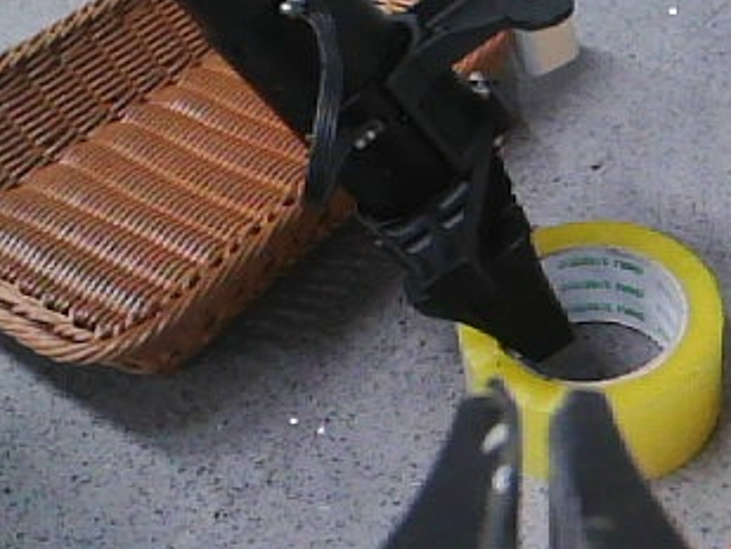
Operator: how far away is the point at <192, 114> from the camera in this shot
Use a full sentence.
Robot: The distance between the lens and the point at <192, 114> is 26.8 in.
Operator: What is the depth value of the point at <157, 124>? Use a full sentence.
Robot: The point at <157, 124> lies at roughly 26.8 in from the camera.
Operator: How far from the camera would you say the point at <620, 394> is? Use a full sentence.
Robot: The range from the camera to the point at <620, 394> is 17.2 in.
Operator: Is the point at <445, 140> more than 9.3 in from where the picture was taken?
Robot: yes
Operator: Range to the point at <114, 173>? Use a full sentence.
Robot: Seen from the camera, the point at <114, 173> lies at a depth of 25.7 in.
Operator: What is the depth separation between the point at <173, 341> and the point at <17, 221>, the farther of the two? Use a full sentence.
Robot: The offset in depth of the point at <17, 221> relative to the point at <173, 341> is 4.9 in.
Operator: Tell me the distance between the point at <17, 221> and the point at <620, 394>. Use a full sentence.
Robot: The segment joining the point at <17, 221> and the point at <620, 394> has a length of 13.7 in.
